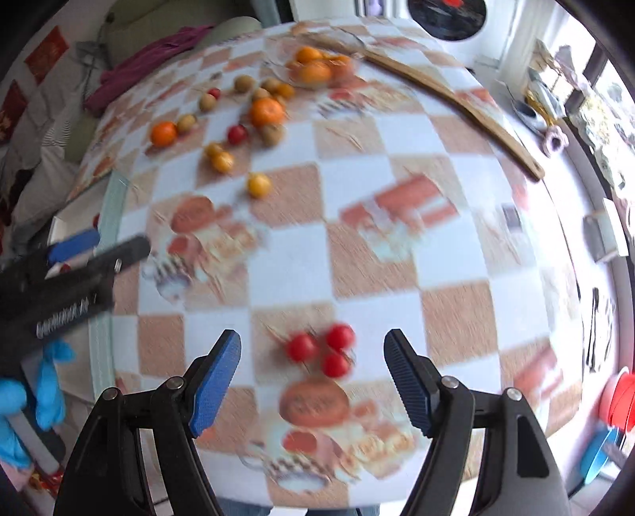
**How far should the jaws open to grab the red cherry tomato at 340,337?**
20 mm

**the depth at the red cherry tomato at 340,337?**
158 mm

